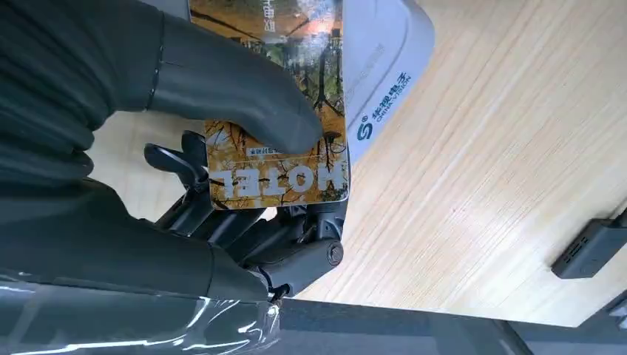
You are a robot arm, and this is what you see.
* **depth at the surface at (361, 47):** 0.145m
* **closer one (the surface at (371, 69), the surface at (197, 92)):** the surface at (197, 92)
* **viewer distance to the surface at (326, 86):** 0.119m
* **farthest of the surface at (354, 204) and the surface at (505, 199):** the surface at (505, 199)
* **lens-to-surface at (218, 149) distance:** 0.118m
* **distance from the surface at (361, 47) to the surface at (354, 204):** 0.106m
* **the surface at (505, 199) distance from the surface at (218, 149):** 0.243m
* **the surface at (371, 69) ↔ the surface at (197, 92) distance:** 0.097m
